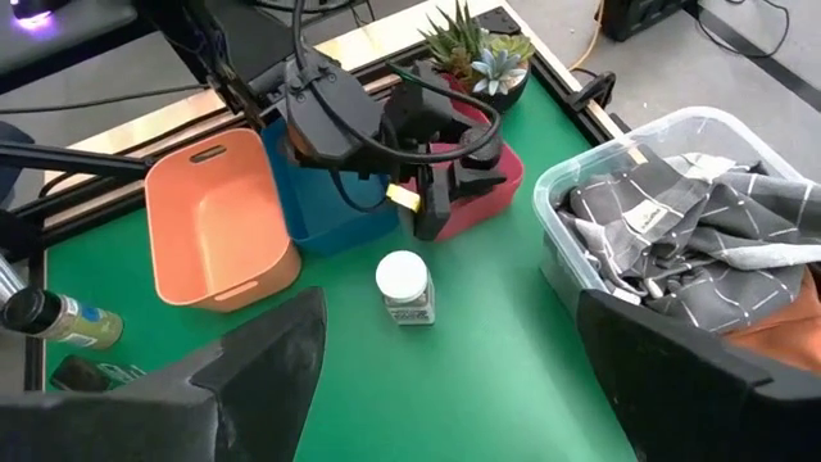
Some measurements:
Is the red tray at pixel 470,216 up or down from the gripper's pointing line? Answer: Down
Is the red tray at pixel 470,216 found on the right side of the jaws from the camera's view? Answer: Yes
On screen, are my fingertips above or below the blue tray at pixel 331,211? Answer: Below
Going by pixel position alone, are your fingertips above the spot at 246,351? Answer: Yes
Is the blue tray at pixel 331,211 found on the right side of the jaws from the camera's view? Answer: No
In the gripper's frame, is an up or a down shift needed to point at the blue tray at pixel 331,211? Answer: Down
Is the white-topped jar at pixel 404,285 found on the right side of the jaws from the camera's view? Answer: No
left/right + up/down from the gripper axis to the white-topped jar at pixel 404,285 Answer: Left: 0.020 m; down: 0.115 m
